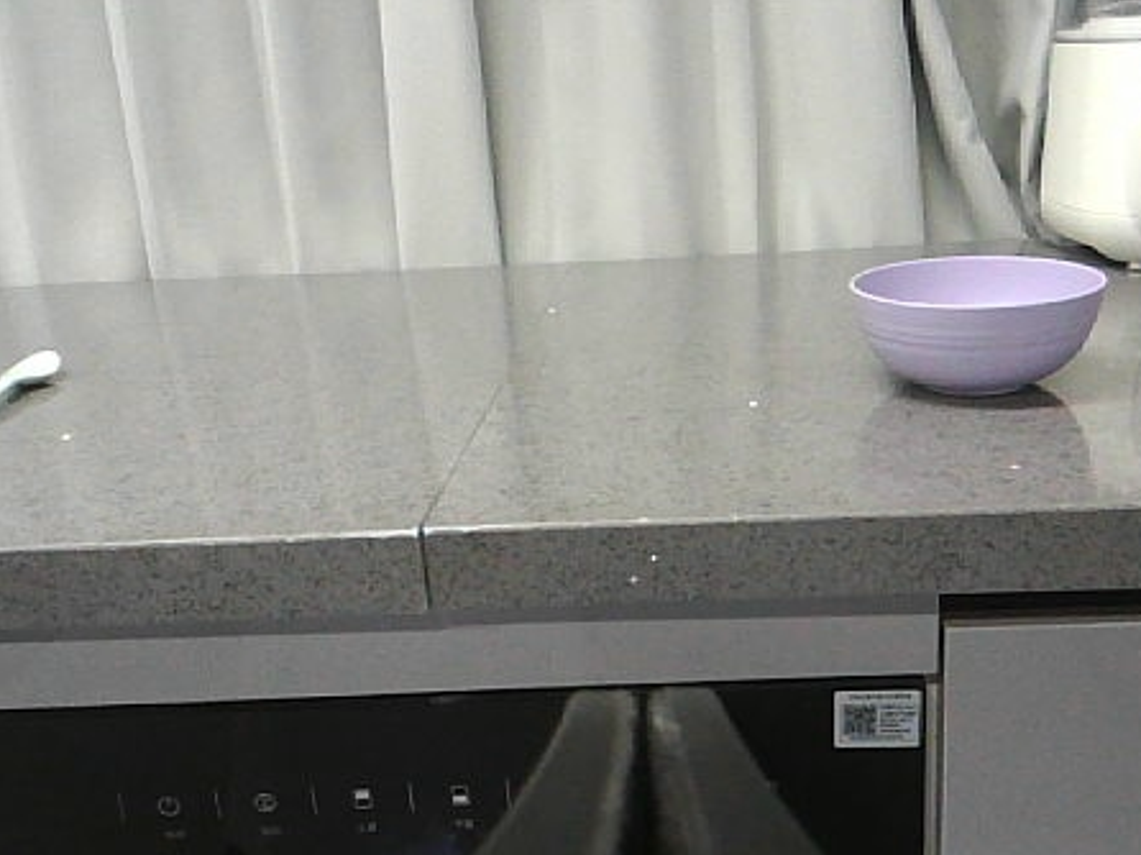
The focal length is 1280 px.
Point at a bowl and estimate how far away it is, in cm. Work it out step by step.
Pixel: (968, 326)
Opposite edges: (863, 326), (1091, 326)
Apparent size = 1091 − 863 = 228 px
True size ≈ 11.5 cm
Depth = focal length × true size / apparent size = 1280 × 11.5 / 228 = 64.6 cm
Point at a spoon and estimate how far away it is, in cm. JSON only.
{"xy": [37, 367], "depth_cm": 83.6}
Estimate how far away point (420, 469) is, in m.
0.634
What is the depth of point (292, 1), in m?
1.097
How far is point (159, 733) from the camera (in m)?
0.615
